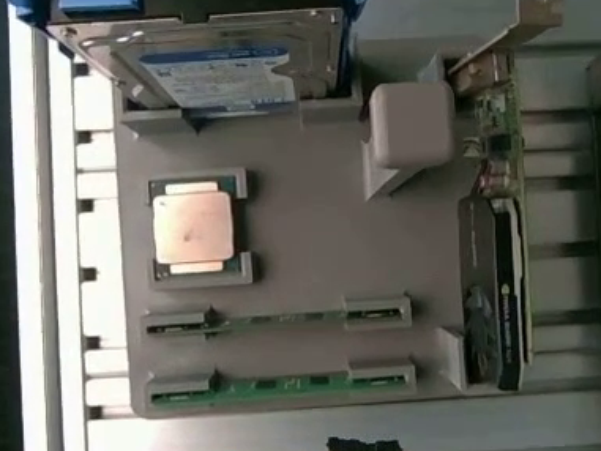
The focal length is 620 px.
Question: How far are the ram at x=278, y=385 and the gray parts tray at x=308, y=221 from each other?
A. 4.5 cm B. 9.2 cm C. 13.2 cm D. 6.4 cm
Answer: B

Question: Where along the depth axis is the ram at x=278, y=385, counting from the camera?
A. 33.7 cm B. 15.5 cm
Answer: A

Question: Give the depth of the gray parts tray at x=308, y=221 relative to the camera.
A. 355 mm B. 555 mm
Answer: A

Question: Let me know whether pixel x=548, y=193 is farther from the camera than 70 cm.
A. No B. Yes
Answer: A

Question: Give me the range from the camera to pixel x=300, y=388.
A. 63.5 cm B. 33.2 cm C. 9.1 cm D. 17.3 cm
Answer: B

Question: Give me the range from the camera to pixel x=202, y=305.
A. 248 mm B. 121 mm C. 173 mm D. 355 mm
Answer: D

